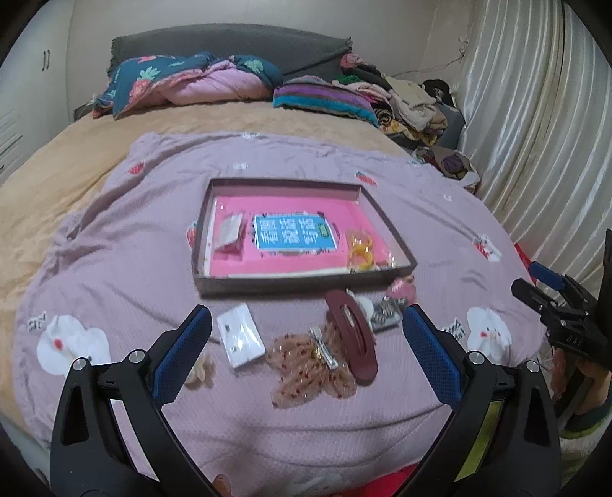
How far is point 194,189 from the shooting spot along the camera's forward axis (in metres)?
0.40

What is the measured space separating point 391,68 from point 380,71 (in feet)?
0.47

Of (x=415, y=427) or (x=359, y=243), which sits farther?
(x=359, y=243)

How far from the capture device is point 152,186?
370 mm

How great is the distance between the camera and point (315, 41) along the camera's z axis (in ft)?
4.88

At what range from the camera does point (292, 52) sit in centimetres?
151.3

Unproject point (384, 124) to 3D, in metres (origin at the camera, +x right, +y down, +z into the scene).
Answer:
(0.608, -0.909, 1.568)

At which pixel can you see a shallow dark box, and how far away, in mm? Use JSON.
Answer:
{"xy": [295, 287], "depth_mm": 278}

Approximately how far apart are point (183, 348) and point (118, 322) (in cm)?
21.7

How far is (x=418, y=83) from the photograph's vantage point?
1813 mm

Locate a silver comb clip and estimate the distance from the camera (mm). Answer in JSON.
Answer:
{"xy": [384, 315], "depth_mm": 273}

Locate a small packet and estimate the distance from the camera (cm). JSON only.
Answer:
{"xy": [230, 233], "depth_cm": 32.0}

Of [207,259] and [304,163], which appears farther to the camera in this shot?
[304,163]

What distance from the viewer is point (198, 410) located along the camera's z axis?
16.6cm

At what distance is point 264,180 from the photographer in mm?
423

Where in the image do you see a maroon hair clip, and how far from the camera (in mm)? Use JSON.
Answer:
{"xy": [354, 337], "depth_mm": 229}

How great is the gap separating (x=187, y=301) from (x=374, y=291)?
245 mm

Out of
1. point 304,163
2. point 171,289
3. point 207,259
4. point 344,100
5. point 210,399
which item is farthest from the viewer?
point 344,100

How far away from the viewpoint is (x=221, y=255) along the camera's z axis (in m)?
0.31

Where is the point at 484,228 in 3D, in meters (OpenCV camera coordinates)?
(0.502, -0.043, 0.520)

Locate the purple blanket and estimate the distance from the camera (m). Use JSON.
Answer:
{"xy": [268, 413], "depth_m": 0.179}

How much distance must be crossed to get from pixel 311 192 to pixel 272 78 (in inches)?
42.50

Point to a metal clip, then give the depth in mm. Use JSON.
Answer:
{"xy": [324, 349], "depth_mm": 214}
